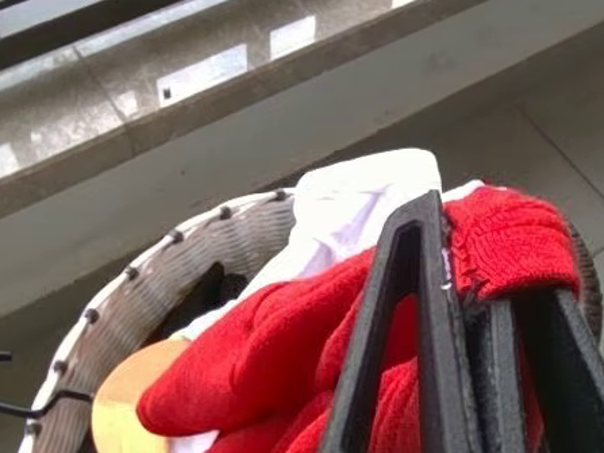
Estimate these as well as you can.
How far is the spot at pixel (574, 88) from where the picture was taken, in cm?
From where the picture was taken, the spot at pixel (574, 88) is about 117.4 centimeters away.
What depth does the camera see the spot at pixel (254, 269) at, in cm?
The camera sees the spot at pixel (254, 269) at a depth of 68.5 centimeters.
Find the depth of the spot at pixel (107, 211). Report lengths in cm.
Relative to the camera, the spot at pixel (107, 211) sits at a depth of 85.6 centimeters.
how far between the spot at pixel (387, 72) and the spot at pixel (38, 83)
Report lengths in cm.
The spot at pixel (387, 72) and the spot at pixel (38, 83) are 35.7 centimeters apart.
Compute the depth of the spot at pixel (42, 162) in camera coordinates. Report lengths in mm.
The depth of the spot at pixel (42, 162) is 749 millimeters.
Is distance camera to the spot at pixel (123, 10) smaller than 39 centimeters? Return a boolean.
False
